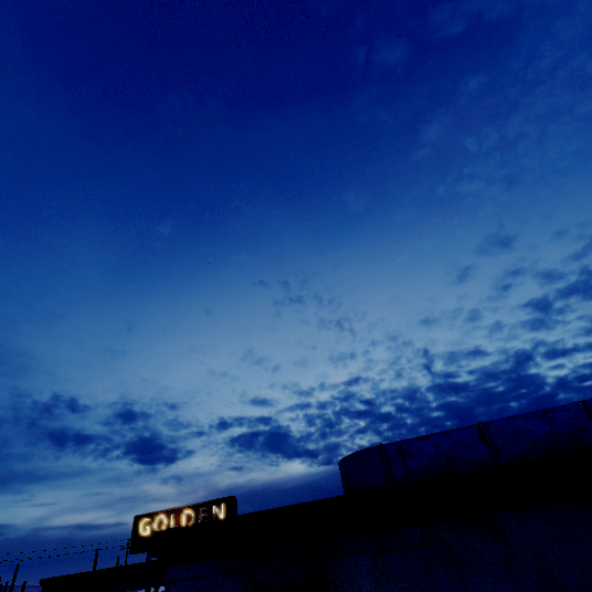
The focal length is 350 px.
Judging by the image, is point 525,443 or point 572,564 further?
point 525,443

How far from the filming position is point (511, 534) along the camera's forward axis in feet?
7.19

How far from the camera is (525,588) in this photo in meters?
2.04

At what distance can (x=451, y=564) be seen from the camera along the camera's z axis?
7.23ft

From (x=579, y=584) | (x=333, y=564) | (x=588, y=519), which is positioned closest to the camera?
(x=579, y=584)

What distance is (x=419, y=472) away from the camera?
134 inches

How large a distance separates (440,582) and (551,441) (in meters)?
1.81

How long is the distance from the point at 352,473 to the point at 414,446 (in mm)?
719

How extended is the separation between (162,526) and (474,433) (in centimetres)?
1764

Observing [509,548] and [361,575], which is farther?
[361,575]

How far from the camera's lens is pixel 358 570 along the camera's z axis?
2.34 meters

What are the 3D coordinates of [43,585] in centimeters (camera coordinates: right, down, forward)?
(-1066, 1239, 1425)

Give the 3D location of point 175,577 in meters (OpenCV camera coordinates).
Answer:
(-0.96, 2.26, 2.70)

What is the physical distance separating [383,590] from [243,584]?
1.02 metres

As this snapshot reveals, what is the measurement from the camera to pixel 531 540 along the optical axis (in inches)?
84.4

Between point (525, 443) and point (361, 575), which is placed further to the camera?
point (525, 443)

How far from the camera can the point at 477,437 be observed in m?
3.41

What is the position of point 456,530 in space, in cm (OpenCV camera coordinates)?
(106, 157, 229)

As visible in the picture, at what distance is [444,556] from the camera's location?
7.35ft

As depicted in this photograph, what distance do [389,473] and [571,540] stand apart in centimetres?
160

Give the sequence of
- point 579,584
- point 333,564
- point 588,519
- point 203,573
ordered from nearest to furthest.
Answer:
point 579,584 < point 588,519 < point 333,564 < point 203,573

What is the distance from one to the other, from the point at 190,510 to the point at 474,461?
1660cm

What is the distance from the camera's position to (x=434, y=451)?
3469 mm
